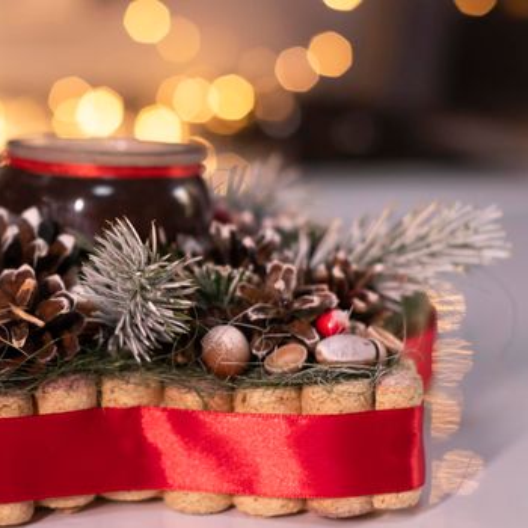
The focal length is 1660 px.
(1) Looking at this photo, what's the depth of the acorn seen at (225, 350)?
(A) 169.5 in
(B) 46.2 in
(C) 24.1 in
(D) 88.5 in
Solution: C
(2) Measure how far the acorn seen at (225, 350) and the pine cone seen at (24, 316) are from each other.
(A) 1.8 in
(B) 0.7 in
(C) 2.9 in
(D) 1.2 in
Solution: C
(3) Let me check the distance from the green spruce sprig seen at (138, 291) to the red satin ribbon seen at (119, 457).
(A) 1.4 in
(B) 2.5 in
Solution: B
